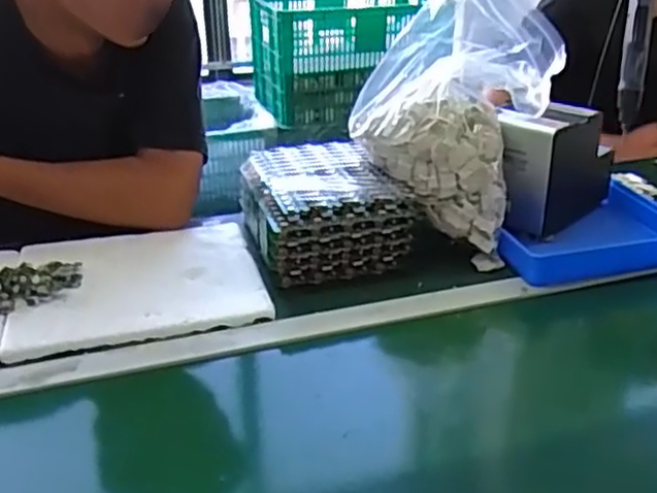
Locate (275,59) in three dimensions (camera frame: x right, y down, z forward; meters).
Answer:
(-0.187, -0.666, 2.608)

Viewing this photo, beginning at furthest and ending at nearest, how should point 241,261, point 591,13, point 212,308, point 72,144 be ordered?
point 591,13
point 72,144
point 241,261
point 212,308

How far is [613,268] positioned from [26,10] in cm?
77.2

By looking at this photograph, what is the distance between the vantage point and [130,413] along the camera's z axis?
1202 millimetres

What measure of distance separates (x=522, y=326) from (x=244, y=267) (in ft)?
1.353

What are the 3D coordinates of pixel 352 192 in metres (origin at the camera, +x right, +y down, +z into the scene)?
(0.028, -0.064, 0.869)

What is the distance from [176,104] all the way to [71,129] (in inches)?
5.85

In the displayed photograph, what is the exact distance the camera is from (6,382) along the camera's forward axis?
69.1cm

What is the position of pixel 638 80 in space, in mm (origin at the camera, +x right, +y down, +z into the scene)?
(437, -233, 1014)

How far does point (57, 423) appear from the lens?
115.9 centimetres

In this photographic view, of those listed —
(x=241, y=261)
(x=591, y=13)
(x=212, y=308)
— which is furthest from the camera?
(x=591, y=13)

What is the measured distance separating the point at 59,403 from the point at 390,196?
650 millimetres

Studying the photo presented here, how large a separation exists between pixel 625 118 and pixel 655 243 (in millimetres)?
261

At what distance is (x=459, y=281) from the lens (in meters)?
0.866

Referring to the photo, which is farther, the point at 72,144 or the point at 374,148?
the point at 72,144

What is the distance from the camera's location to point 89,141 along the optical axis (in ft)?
3.247

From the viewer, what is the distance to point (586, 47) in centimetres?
115.1

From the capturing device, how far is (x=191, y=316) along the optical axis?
2.584 ft

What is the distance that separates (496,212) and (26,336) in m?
0.546

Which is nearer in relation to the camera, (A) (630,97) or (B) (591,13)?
(A) (630,97)

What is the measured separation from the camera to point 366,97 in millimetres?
957

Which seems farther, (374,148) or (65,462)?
(65,462)

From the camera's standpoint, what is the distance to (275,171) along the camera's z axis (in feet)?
3.104
